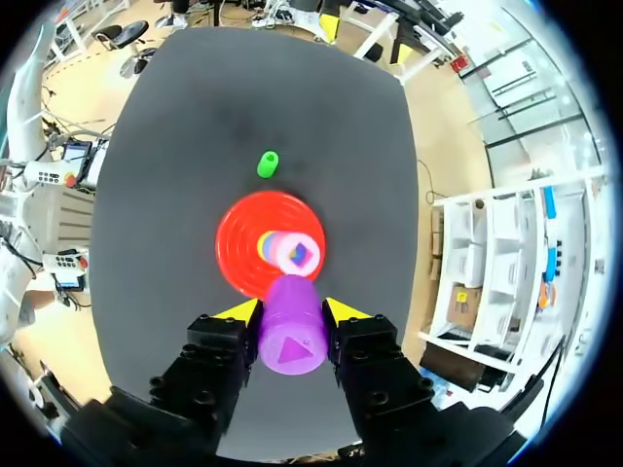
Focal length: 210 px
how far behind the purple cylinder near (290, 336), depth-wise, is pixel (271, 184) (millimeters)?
249 mm

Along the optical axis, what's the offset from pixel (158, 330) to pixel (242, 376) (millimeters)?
-195 mm

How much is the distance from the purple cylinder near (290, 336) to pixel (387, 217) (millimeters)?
367 mm

